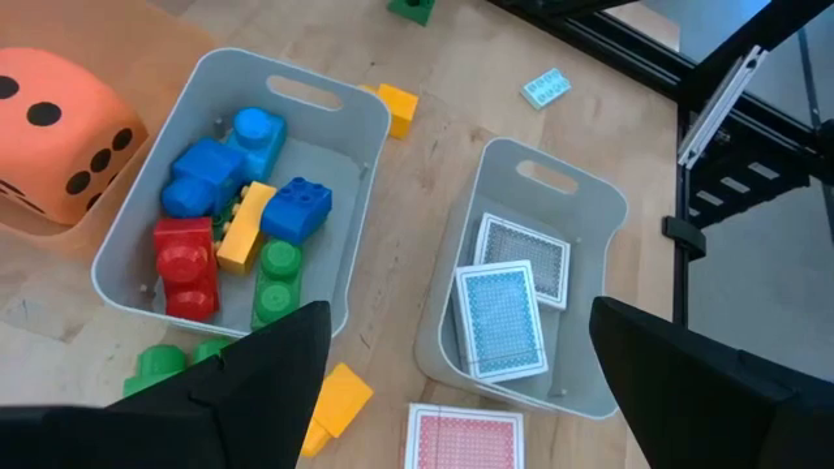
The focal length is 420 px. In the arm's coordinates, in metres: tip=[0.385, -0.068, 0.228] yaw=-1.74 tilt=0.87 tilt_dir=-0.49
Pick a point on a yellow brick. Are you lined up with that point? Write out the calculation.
Yellow brick: at (342, 399)
Spot straight below the gripper: (334, 394)
Gap right in the picture ≈ 0.004 m
Gap up in the picture ≈ -0.002 m
Picture right, in the arm's axes = (cos(yaw), sin(yaw)) = (cos(-1.74), sin(-1.74)) = (-0.168, -0.986)
Picture up, in the arm's axes = (-sin(yaw), cos(yaw)) = (0.986, -0.168)
Move = gap right * picture right + gap up * picture up = 0.004 * (-0.168, -0.986) + (-0.002) * (0.986, -0.168) = (-0.003, -0.004) m
Target = tip + move = (0.385, -0.068) + (-0.003, -0.004) = (0.382, -0.072) m
Distance to move = sqrt((-0.003)^2 + (-0.004)^2) = 0.005 m
Lined up (within 0.02 m)? 0.005 < 0.02, so yes
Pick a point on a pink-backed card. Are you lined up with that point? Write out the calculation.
Pink-backed card: at (464, 437)
Spot straight below the gripper: (334, 394)
Gap right in the picture ≈ 0.096 m
Gap up in the picture ≈ -0.024 m
Picture right, in the arm's axes = (cos(yaw), sin(yaw)) = (cos(-1.74), sin(-1.74)) = (-0.168, -0.986)
Picture up, in the arm's axes = (-sin(yaw), cos(yaw)) = (0.986, -0.168)
Move = gap right * picture right + gap up * picture up = 0.096 * (-0.168, -0.986) + (-0.024) * (0.986, -0.168) = (-0.040, -0.091) m
Target = tip + move = (0.385, -0.068) + (-0.040, -0.091) = (0.345, -0.159) m
Distance to move = sqrt((-0.040)^2 + (-0.091)^2) = 0.099 m
Lined up (within 0.02 m)? 0.099 >= 0.02, so no
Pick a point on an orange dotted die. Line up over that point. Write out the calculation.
Orange dotted die: at (59, 130)
Spot straight below the gripper: (334, 394)
Gap right in the picture ≈ -0.178 m
Gap up in the picture ≈ 0.131 m
Picture right, in the arm's axes = (cos(yaw), sin(yaw)) = (cos(-1.74), sin(-1.74)) = (-0.168, -0.986)
Picture up, in the arm's axes = (-sin(yaw), cos(yaw)) = (0.986, -0.168)
Move = gap right * picture right + gap up * picture up = -0.178 * (-0.168, -0.986) + 0.131 * (0.986, -0.168) = (0.159, 0.153) m
Target = tip + move = (0.385, -0.068) + (0.159, 0.153) = (0.544, 0.085) m
Distance to move = sqrt(0.159^2 + 0.153^2) = 0.221 m
Already lined up (within 0.02 m)? 0.221 >= 0.02, so no
